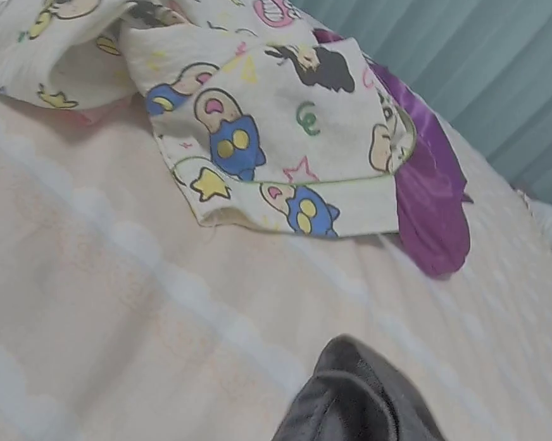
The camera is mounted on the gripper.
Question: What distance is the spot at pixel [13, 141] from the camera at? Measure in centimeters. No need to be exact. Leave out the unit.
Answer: 14

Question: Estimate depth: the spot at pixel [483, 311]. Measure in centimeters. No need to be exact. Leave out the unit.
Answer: 29

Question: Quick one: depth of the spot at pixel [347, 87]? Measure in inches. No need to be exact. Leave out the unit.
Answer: 9

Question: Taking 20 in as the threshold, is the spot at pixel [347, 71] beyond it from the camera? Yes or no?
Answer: No

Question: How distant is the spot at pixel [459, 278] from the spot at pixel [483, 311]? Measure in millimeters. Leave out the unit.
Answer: 42

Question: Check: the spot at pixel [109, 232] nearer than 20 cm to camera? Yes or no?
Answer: Yes

